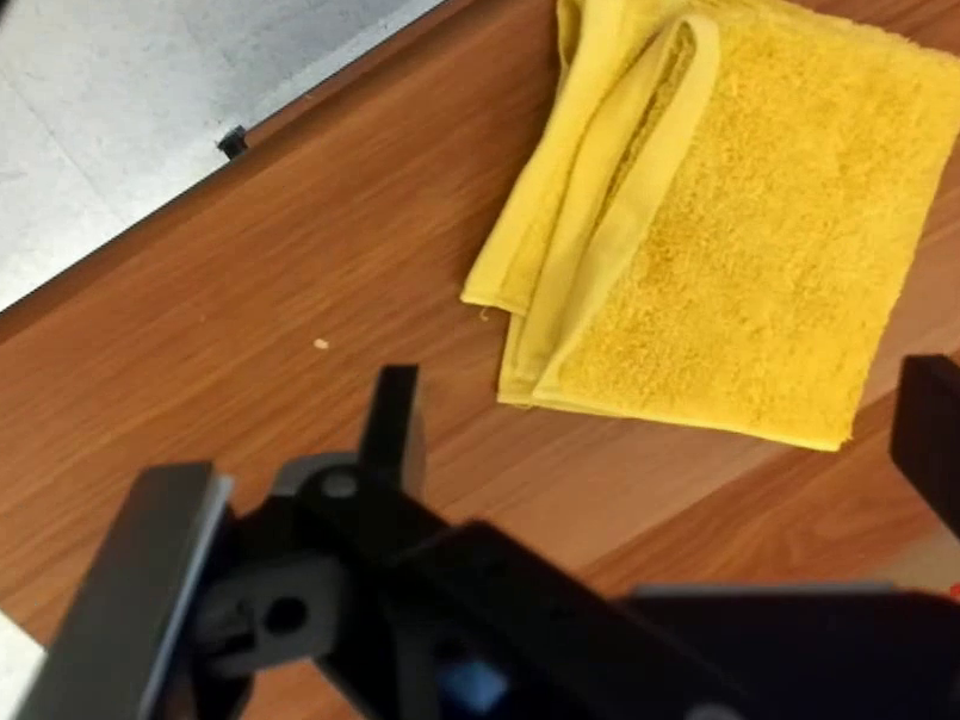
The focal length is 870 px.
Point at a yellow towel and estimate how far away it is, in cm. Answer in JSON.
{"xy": [762, 231], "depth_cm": 37.3}
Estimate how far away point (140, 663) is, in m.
0.083
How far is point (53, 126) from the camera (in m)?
1.059
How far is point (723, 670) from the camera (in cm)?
8.1
